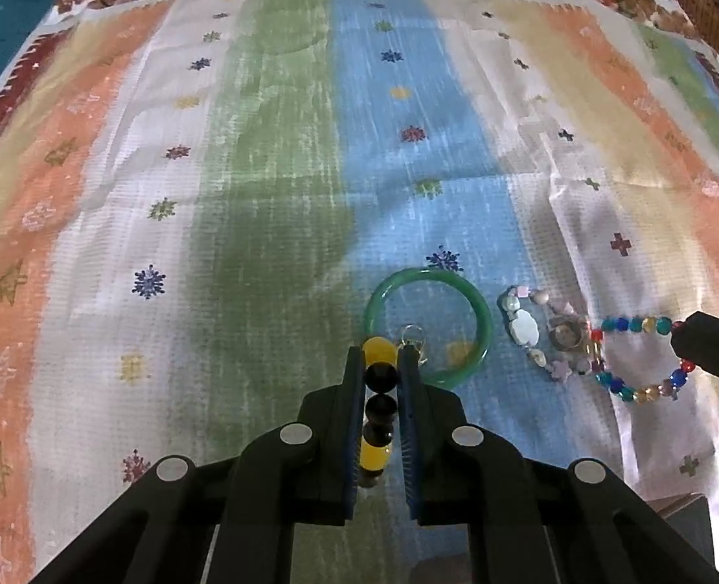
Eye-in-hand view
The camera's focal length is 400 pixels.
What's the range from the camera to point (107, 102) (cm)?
It's roughly 29.9 centimeters from the lens.
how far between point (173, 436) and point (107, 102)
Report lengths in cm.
About 31.8 centimeters.
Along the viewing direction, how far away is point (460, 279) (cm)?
23.5 centimeters or so.
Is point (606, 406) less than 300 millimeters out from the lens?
Yes
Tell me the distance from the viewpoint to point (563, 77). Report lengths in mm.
It's about 344 millimeters away.
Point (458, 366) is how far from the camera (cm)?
Maybe 21.7 centimeters.
